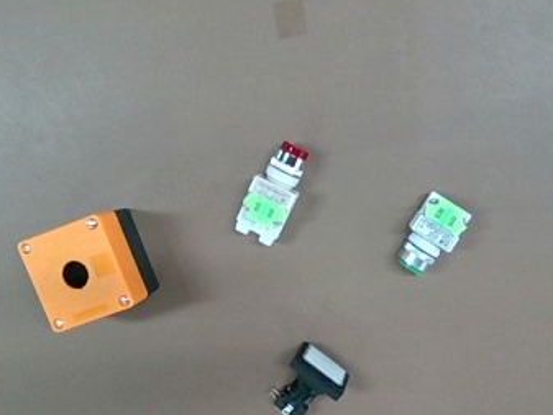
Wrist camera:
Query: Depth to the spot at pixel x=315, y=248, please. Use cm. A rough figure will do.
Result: Approx. 54 cm.
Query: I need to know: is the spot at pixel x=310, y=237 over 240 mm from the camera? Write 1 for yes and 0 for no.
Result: 1
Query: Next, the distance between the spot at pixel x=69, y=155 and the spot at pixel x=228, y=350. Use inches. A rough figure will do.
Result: Approx. 9 in.
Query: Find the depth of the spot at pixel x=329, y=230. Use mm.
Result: Approx. 540 mm.
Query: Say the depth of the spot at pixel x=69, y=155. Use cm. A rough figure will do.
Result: Approx. 57 cm.
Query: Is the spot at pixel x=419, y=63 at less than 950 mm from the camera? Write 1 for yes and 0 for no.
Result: 1
